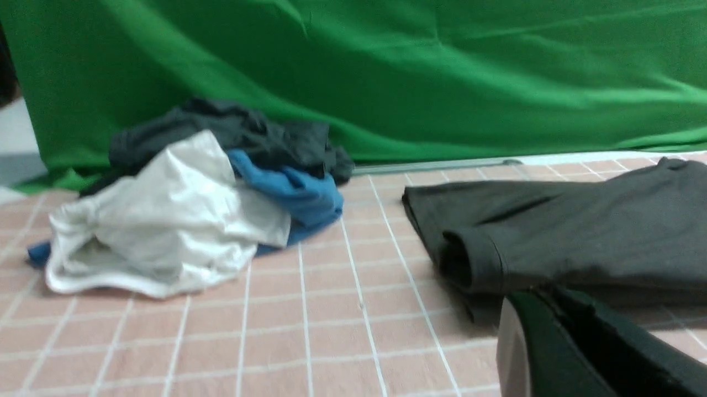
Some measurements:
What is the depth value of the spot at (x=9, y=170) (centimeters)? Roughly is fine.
67 cm.

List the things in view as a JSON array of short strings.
["green sheet", "white cloth", "blue cloth", "dark cloth in the pile on the left", "dark folded cloth on the right", "tiled surface", "gripper part"]

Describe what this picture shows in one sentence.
Several crumpled and folded cloths in white, blue and dark colours lie on a pinkish tiled surface in front of a green sheet, with part of a dark gripper at the lower right.

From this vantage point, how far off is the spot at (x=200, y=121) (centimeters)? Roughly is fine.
53 cm.

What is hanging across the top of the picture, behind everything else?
A green cloth sheet

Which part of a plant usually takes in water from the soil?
The roots

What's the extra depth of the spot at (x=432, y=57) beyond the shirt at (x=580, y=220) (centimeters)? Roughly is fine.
16 cm.

